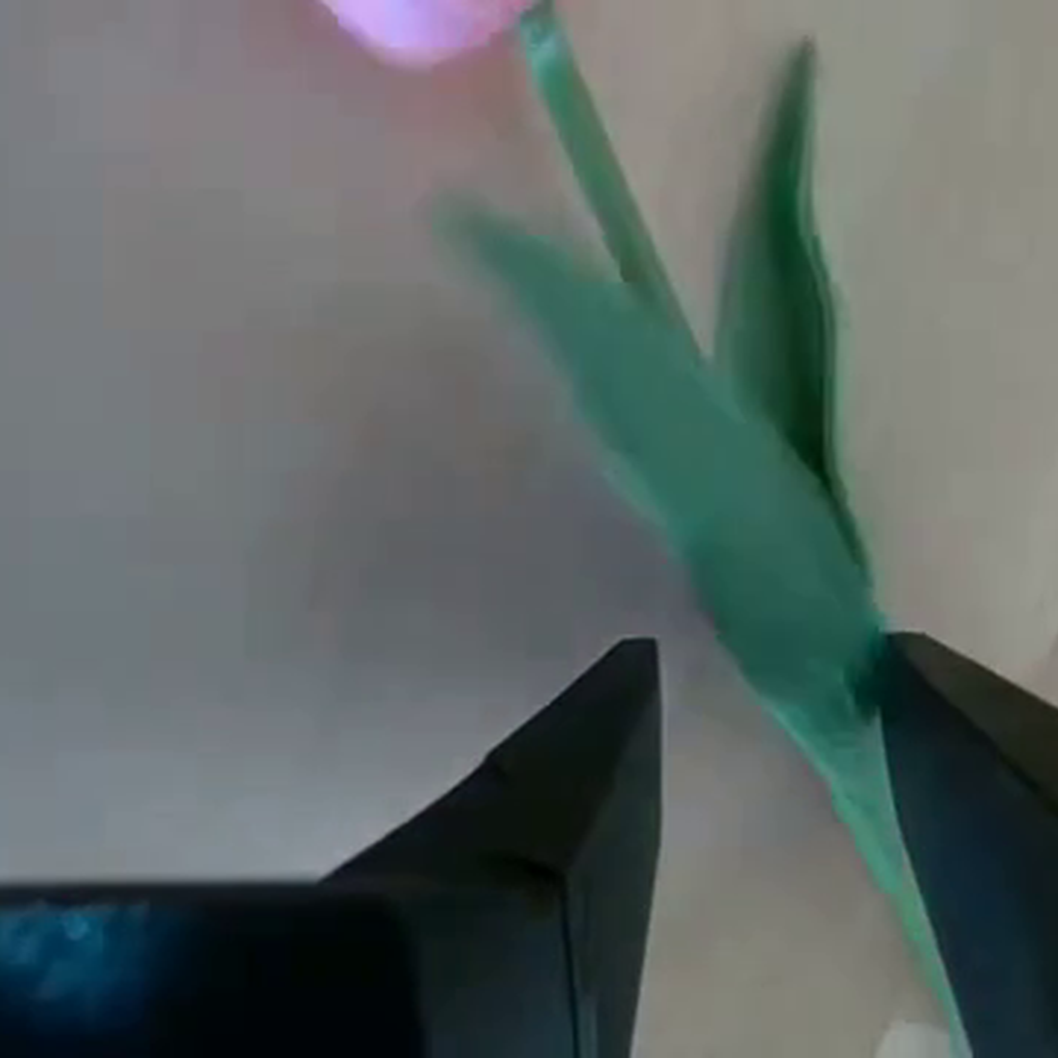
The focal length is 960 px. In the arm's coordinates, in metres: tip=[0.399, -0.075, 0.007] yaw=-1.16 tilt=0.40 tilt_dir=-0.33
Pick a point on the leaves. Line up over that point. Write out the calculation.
Leaves: at (853, 721)
Going straight down, the gripper lands at: (726, 669)
Gap right in the picture ≈ 0.016 m
Gap up in the picture ≈ -0.007 m
Picture right, in the arm's axes = (cos(yaw), sin(yaw)) = (cos(-1.16), sin(-1.16)) = (0.399, -0.917)
Picture up, in the arm's axes = (-sin(yaw), cos(yaw)) = (0.917, 0.399)
Move = gap right × picture right + gap up × picture up = 0.016 × (0.399, -0.917) + (-0.007) × (0.917, 0.399) = (0.000, -0.017) m
Target = tip + move = (0.399, -0.075) + (0.000, -0.017) = (0.399, -0.092) m
Distance to move = √(0.000² + (-0.017)²) = 0.017 m
Lined up before moving (within 0.02 m)? 0.017 < 0.02, so yes
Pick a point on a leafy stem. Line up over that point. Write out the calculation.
Leafy stem: at (739, 483)
Going straight down, the gripper lands at: (726, 669)
Gap right in the picture ≈ 0.001 m
Gap up in the picture ≈ 0.022 m
Picture right, in the arm's axes = (cos(yaw), sin(yaw)) = (cos(-1.16), sin(-1.16)) = (0.399, -0.917)
Picture up, in the arm's axes = (-sin(yaw), cos(yaw)) = (0.917, 0.399)
Move = gap right × picture right + gap up × picture up = 0.001 × (0.399, -0.917) + 0.022 × (0.917, 0.399) = (0.021, 0.008) m
Target = tip + move = (0.399, -0.075) + (0.021, 0.008) = (0.420, -0.067) m
Distance to move = √(0.021² + 0.008²) = 0.022 m
Lined up before moving (within 0.02 m)? 0.022 ≥ 0.02, so no
